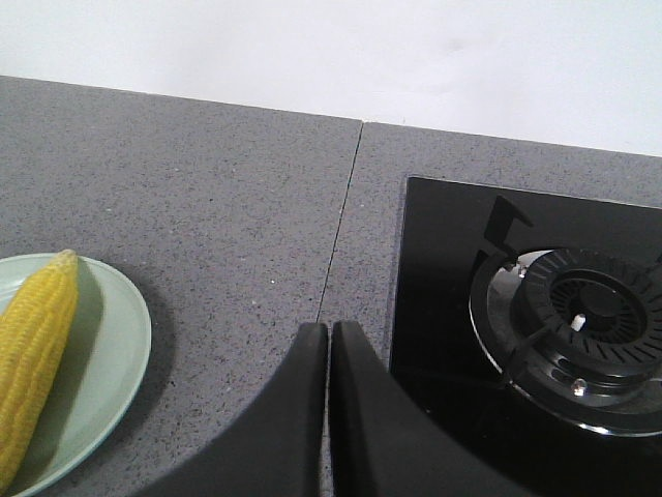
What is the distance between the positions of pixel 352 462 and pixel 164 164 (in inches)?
20.41

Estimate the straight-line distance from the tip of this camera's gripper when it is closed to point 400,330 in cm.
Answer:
29.0

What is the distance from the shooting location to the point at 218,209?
1.647 feet

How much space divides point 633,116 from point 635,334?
0.304m

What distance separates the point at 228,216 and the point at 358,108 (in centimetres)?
22.8

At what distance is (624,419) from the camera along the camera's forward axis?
0.345 meters

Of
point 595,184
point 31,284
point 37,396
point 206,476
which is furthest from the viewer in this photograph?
point 595,184

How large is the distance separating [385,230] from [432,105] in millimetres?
196

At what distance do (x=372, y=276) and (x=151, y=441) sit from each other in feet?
0.698

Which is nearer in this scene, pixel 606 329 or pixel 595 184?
pixel 606 329

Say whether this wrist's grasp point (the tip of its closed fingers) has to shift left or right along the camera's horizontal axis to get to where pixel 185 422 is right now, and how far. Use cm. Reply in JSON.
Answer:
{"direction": "left", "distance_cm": 9.8}

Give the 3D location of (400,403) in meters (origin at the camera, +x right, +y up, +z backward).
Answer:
(0.011, -0.028, -0.084)

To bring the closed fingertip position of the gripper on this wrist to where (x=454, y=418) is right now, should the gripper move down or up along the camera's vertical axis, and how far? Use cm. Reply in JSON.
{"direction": "down", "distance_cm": 9.8}

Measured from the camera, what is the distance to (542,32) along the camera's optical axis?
0.526 metres

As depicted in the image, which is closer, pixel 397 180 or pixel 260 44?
pixel 397 180

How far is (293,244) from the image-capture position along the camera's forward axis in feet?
1.542

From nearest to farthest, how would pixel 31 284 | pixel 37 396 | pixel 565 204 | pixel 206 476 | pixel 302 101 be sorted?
pixel 206 476
pixel 37 396
pixel 31 284
pixel 565 204
pixel 302 101

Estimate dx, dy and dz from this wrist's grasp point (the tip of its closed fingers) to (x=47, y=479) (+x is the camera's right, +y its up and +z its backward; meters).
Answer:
(-0.161, -0.111, -0.171)

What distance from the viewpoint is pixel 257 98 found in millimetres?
635

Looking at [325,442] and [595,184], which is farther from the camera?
[595,184]

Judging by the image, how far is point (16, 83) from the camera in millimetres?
661

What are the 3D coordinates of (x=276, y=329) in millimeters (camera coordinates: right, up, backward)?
(-43, -78, -402)

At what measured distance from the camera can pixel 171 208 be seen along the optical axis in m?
0.499

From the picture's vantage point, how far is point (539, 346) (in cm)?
37.2

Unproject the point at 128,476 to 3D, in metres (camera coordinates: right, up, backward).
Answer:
(-0.126, -0.153, -0.319)

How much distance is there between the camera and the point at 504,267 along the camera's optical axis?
17.25 inches

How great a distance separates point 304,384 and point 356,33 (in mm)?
529
